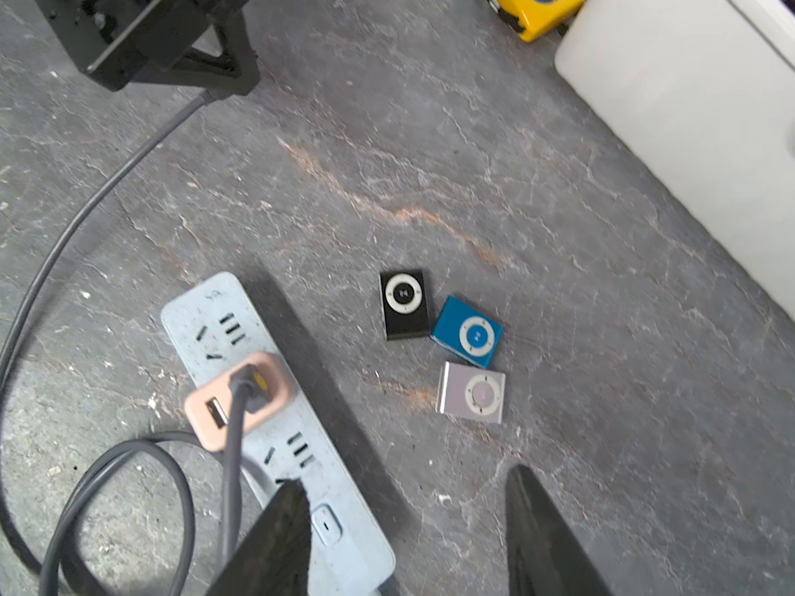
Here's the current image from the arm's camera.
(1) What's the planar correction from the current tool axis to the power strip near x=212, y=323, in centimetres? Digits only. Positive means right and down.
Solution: [-10.3, 4.3]
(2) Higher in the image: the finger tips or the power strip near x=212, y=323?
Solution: the power strip near x=212, y=323
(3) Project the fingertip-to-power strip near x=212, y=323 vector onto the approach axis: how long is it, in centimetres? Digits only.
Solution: 13.5
